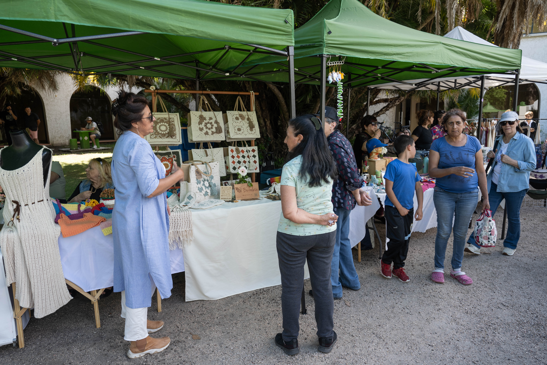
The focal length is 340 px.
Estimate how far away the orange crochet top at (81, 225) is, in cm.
244.5
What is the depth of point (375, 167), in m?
4.06
